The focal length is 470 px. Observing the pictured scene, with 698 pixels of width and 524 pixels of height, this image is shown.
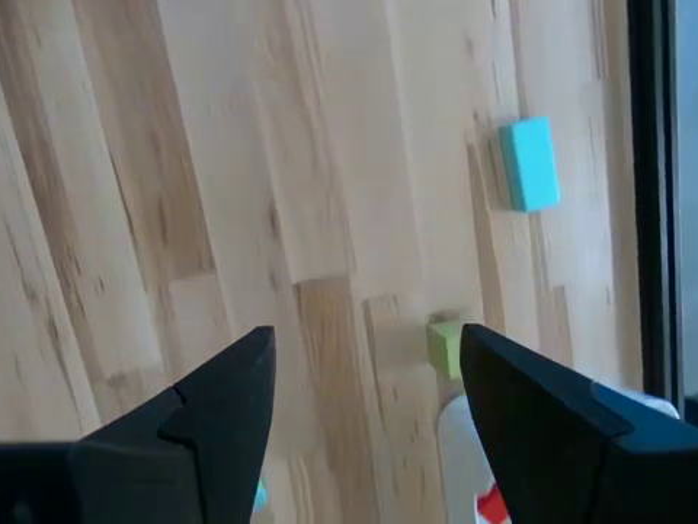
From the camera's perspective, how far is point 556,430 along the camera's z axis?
70mm

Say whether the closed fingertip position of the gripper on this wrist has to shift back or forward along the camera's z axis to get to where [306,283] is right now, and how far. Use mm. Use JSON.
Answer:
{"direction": "forward", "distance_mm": 206}

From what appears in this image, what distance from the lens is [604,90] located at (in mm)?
361

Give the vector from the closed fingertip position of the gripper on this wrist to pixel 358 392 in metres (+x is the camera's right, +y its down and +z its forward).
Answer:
(0.001, 0.076, 0.233)

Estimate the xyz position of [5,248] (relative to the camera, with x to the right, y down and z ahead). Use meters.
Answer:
(-0.195, -0.008, 0.258)

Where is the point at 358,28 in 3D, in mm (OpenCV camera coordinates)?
(6, -147, 297)

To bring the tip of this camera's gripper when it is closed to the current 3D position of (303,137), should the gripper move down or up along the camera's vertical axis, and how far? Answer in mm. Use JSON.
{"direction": "up", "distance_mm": 97}

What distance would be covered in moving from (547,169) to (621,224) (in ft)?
0.333

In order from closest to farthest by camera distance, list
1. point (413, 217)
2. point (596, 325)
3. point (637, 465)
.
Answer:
1. point (637, 465)
2. point (413, 217)
3. point (596, 325)

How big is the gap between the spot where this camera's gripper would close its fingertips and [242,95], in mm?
222

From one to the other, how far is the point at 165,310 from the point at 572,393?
264mm

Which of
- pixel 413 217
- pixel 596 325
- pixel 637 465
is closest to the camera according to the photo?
pixel 637 465

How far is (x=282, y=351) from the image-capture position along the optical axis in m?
0.319

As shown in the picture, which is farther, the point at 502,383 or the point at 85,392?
the point at 85,392

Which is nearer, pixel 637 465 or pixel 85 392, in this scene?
pixel 637 465

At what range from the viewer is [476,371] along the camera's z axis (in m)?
0.096

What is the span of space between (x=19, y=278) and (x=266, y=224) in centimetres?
14.6

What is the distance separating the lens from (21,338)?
26.8 cm

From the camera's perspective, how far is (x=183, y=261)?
289 millimetres

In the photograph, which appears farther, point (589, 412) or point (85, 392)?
point (85, 392)

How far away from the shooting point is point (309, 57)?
29.1cm

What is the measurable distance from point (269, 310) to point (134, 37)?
0.181 m

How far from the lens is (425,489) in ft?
1.231

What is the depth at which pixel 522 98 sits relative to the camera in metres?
0.341

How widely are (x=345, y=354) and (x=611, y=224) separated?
0.239 m

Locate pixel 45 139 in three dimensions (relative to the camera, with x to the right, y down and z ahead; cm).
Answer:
(-17.0, -6.9, 25.5)
